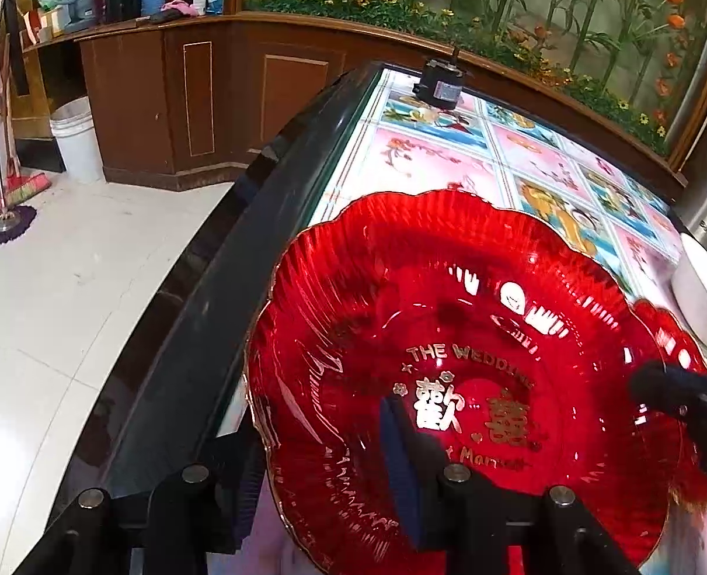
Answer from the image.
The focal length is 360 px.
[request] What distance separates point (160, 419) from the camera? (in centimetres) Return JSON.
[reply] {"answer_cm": 12.6}
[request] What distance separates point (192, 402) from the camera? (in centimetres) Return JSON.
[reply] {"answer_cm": 13.5}
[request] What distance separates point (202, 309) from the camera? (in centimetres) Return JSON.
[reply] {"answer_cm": 16.6}
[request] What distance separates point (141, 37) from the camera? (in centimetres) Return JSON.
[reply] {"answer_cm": 85.3}
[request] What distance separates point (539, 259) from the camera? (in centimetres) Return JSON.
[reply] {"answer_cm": 19.3}
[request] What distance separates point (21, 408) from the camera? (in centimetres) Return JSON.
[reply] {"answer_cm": 66.0}
